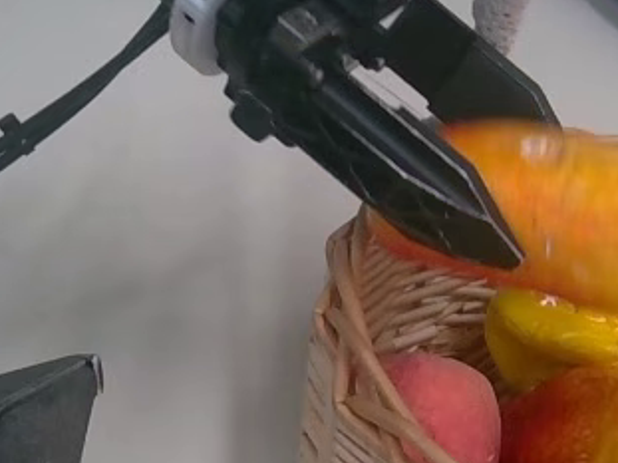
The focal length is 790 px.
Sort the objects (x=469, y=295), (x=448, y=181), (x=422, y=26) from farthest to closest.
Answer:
(x=469, y=295) > (x=422, y=26) > (x=448, y=181)

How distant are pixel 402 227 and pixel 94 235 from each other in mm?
228

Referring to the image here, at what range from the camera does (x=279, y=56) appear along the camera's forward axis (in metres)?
0.191

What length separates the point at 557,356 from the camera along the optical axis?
28.1 cm

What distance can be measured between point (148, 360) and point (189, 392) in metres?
0.026

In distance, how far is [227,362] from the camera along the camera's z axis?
0.333 meters

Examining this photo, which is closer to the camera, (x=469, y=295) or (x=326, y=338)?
(x=326, y=338)

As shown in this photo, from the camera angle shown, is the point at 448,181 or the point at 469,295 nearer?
the point at 448,181

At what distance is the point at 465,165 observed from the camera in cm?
19.7

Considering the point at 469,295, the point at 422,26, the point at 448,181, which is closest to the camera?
the point at 448,181

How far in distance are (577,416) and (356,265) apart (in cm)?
9.8

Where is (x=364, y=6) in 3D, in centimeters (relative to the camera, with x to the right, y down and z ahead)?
(1.4, -5.6, 20.2)

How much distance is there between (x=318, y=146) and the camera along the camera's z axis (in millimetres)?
200

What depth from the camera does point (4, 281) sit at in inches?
14.34

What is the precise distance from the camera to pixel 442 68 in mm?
247

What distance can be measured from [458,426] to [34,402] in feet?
0.581

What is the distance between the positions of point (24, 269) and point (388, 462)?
0.243 metres

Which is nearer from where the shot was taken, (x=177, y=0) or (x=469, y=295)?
(x=177, y=0)

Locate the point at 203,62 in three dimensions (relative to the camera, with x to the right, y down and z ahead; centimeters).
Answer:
(-2.7, -4.4, 21.2)

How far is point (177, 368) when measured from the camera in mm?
329

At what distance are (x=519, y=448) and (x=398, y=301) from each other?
0.224 feet

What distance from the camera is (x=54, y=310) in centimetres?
35.2

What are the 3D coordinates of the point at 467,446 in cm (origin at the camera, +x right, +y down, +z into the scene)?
(4.9, 6.6, 23.5)
